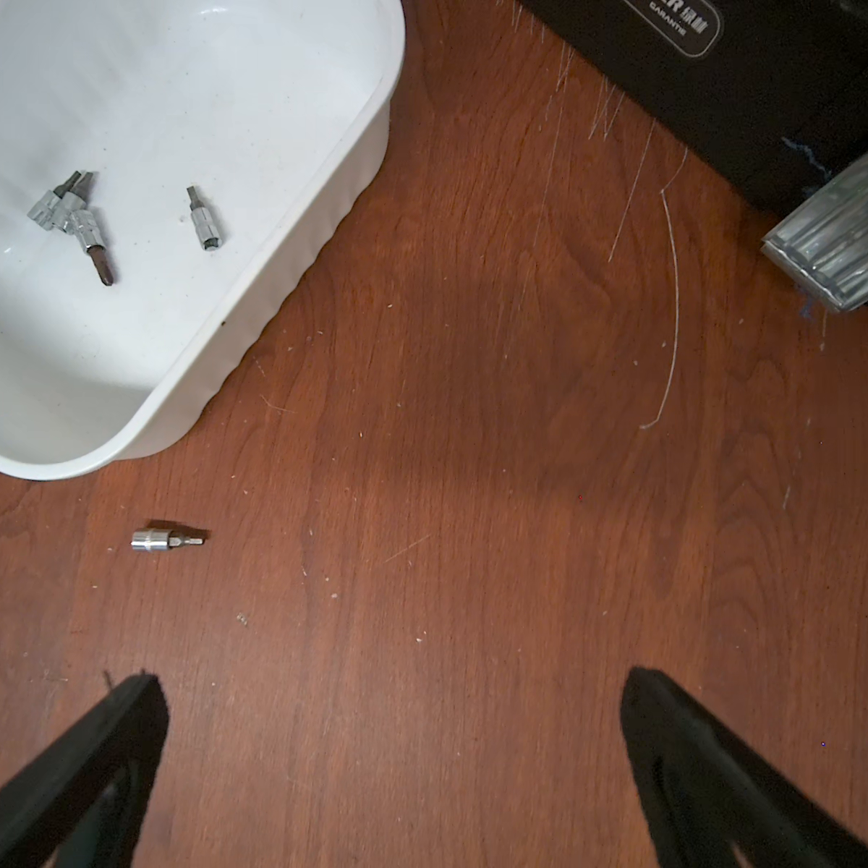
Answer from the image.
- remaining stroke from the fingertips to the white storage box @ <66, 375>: 0.169 m
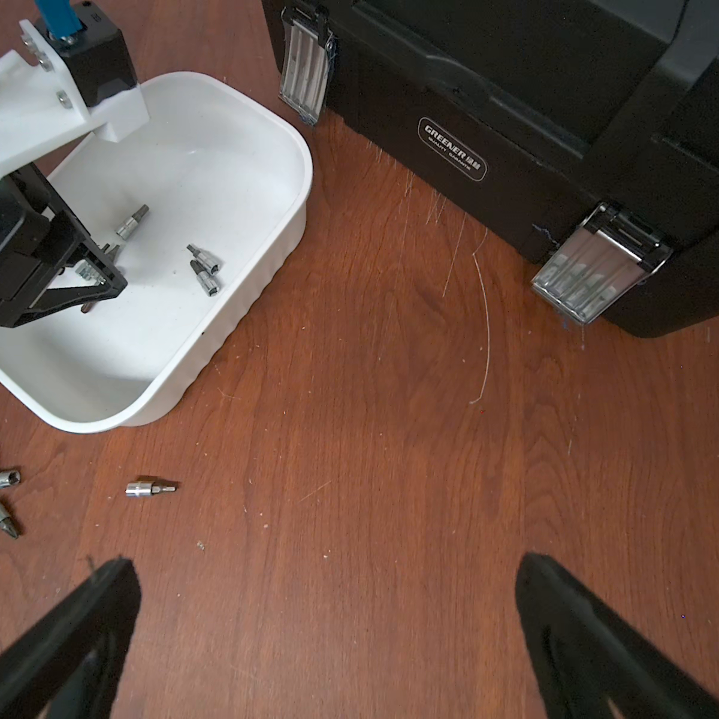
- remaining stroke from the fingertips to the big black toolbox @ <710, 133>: 0.135 m
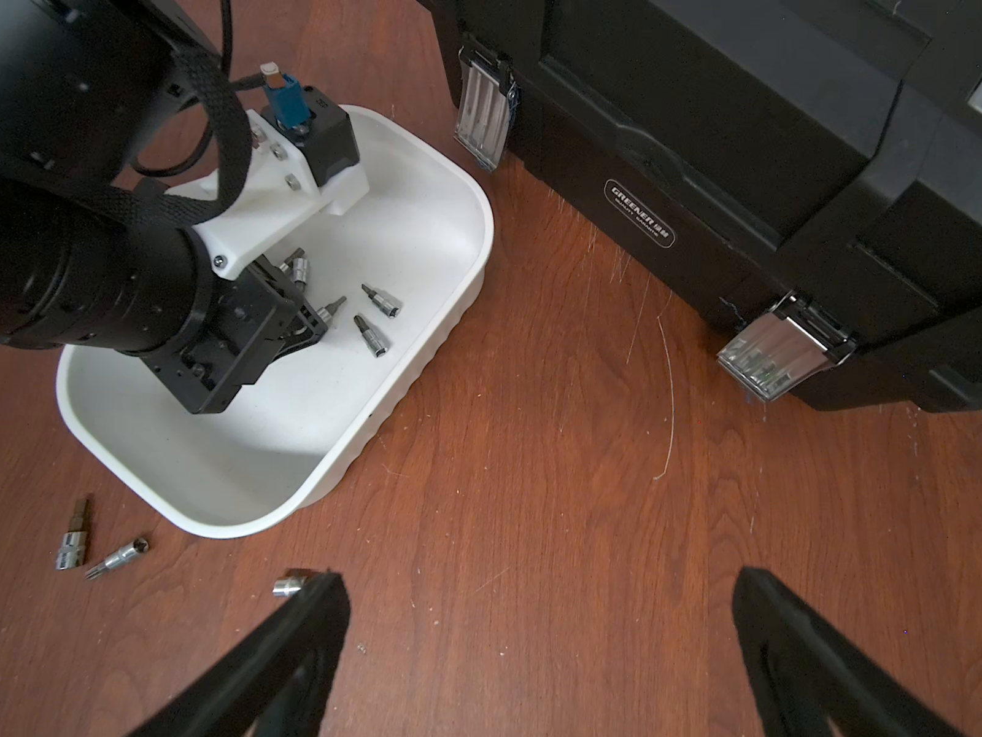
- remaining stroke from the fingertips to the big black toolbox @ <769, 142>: 0.143 m
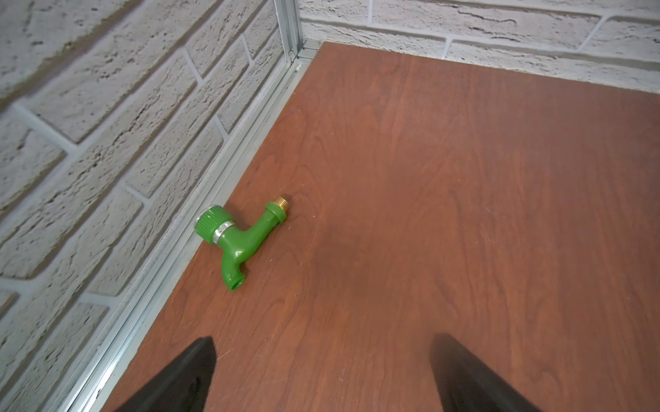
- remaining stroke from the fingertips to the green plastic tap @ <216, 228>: 0.157 m
